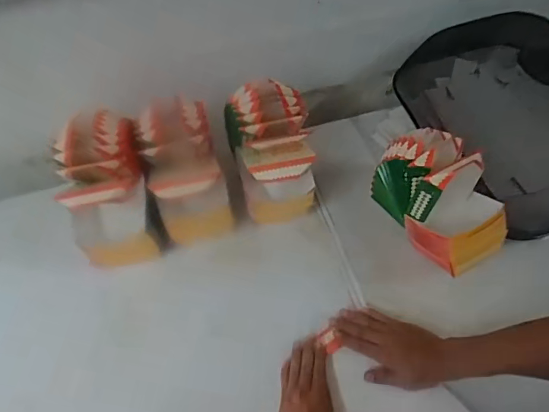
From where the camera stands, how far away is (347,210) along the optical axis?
2.722 feet

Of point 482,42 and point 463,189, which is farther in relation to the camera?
point 482,42

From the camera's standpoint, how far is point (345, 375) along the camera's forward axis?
649 mm

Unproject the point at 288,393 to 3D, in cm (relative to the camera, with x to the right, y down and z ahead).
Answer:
(2.0, 26.1, 62.0)

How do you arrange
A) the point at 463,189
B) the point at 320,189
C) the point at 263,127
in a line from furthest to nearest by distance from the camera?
the point at 320,189
the point at 463,189
the point at 263,127

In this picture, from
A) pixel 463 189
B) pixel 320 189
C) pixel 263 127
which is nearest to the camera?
pixel 263 127

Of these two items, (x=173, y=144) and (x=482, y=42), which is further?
(x=482, y=42)

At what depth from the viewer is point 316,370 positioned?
647 millimetres

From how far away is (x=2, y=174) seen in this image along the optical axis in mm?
835

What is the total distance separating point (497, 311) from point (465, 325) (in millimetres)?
54

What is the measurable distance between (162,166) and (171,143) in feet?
0.118

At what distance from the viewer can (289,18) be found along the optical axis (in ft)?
2.732

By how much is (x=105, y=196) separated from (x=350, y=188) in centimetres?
44.0

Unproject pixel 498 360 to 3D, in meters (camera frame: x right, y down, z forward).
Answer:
(0.276, 0.190, 0.547)

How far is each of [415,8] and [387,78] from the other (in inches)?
5.83

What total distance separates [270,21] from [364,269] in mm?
488

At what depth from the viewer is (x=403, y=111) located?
88.9 cm

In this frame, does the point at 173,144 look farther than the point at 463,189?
No

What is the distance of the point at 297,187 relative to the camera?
698 mm

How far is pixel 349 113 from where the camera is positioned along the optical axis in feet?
3.395

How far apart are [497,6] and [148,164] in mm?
781

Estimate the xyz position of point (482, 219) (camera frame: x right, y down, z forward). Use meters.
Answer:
(0.320, 0.021, 0.685)

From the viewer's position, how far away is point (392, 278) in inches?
30.14
